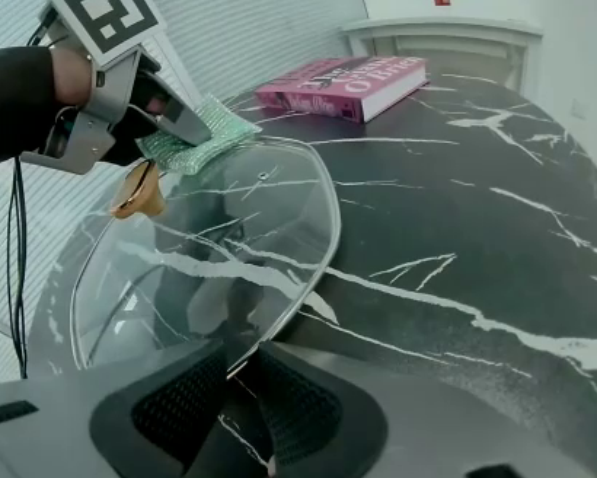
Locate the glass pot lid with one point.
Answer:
(223, 235)

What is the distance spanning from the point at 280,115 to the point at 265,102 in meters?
0.071

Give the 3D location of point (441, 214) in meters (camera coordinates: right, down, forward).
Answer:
(0.096, -0.015, 0.139)

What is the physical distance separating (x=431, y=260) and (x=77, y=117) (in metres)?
0.253

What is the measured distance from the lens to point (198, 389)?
76 millimetres

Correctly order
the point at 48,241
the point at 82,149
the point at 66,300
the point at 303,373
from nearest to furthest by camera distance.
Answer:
the point at 303,373 → the point at 82,149 → the point at 66,300 → the point at 48,241

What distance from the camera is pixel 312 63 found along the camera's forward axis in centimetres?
36.4

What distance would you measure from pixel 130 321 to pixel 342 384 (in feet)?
0.565

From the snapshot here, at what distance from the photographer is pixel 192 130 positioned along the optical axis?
0.187 metres

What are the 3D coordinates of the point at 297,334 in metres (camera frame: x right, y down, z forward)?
(0.001, 0.052, 0.116)

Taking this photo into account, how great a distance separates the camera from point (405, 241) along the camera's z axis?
135mm

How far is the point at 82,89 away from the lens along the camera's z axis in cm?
8.0

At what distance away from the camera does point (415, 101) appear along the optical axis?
0.238 m

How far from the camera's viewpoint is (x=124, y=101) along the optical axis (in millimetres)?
108

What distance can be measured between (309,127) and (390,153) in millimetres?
117

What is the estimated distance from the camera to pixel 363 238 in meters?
0.145

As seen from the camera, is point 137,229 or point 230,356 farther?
point 137,229

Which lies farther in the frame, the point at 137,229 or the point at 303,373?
the point at 137,229
